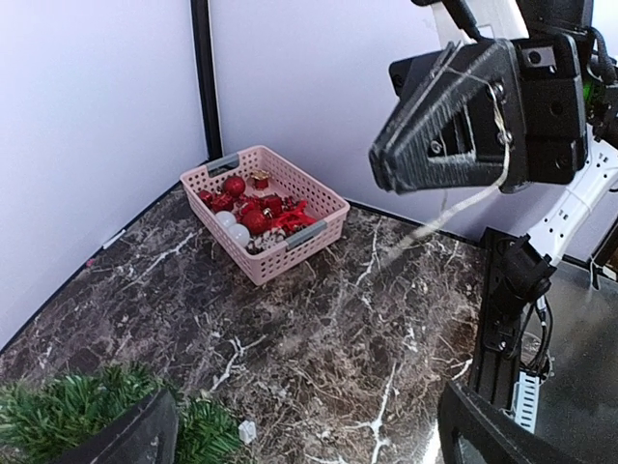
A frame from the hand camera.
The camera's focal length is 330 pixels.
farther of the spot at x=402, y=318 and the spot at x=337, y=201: spot at x=337, y=201
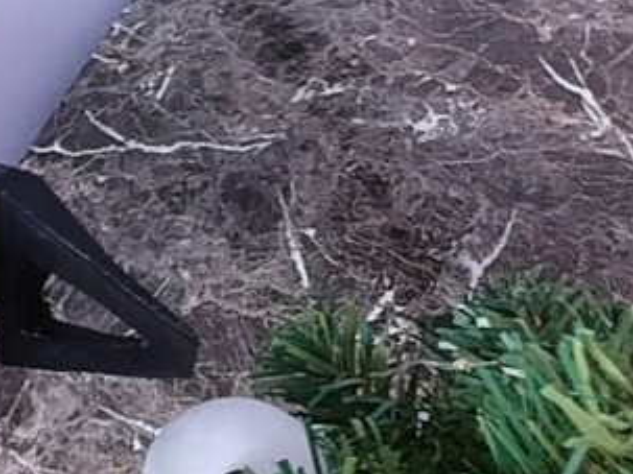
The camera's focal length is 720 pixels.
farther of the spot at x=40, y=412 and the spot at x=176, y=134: spot at x=176, y=134
